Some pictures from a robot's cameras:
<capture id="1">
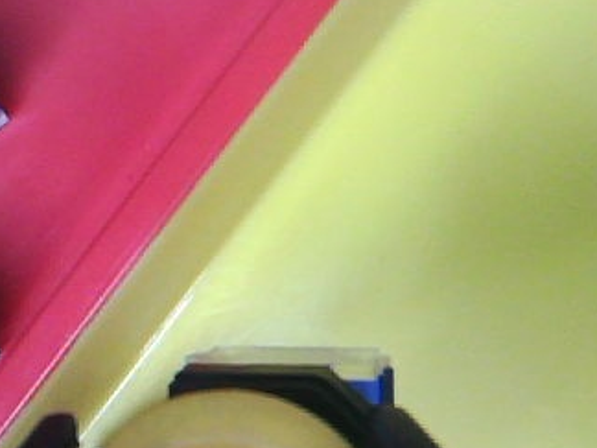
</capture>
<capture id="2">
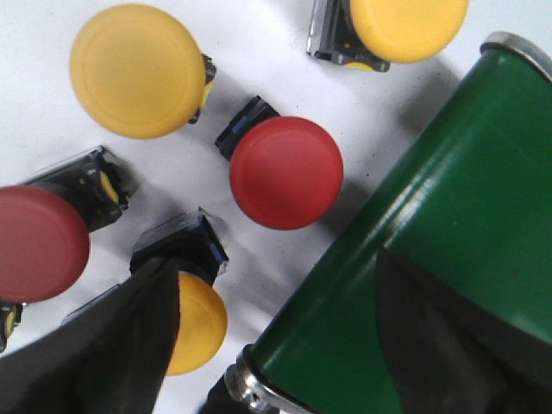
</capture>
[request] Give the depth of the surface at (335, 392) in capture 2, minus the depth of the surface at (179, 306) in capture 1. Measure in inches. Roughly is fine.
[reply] -5
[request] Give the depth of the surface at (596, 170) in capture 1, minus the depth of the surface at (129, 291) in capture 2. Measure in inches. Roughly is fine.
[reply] 7
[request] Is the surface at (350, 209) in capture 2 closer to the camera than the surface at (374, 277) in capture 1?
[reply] Yes
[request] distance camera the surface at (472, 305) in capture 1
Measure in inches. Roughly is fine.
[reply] 11
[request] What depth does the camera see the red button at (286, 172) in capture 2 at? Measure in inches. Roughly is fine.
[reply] 5
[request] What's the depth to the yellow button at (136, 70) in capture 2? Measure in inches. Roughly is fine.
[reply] 5
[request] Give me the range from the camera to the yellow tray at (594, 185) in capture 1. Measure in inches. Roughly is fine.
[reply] 11
